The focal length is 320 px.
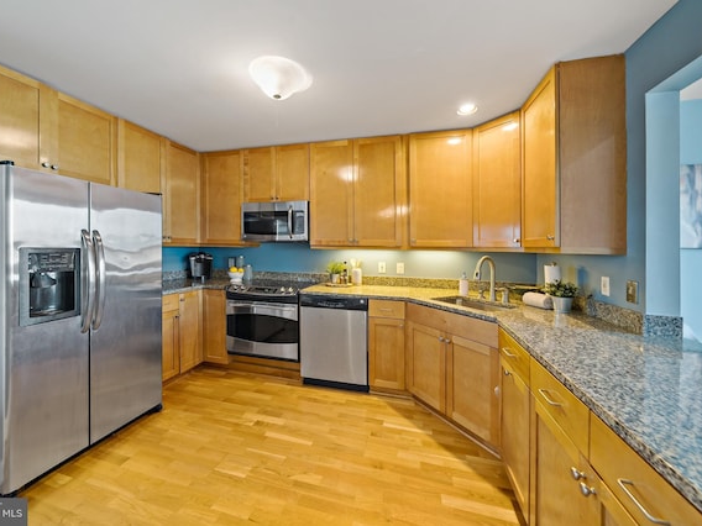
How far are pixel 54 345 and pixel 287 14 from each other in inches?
83.1

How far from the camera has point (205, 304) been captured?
335cm

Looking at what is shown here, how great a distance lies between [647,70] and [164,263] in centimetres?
405

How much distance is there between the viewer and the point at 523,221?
241cm

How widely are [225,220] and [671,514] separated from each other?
3668 mm

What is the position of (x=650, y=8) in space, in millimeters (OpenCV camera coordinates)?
(1306, -1117, 1451)

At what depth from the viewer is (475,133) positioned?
2794mm

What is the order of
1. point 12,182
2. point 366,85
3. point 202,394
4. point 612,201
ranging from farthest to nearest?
point 202,394, point 366,85, point 612,201, point 12,182

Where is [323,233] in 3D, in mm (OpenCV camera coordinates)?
(-295, -299, 3263)

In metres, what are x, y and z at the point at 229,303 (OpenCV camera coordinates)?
(-1.27, 0.42, 3.25)

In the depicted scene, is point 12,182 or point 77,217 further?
point 77,217

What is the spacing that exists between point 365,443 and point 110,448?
5.49 ft

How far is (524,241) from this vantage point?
2.38 meters

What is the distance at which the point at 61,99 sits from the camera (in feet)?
6.89

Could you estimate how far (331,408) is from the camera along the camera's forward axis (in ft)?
8.61

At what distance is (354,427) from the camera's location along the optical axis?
2.34m

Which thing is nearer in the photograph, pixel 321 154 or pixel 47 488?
pixel 47 488

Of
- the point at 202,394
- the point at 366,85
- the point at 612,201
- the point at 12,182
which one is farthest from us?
the point at 202,394

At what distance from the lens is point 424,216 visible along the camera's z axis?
297 cm

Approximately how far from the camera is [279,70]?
1.81 meters

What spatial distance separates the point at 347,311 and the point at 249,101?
1865 millimetres

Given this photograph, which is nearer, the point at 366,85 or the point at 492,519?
the point at 492,519

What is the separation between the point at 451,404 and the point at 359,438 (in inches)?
28.2
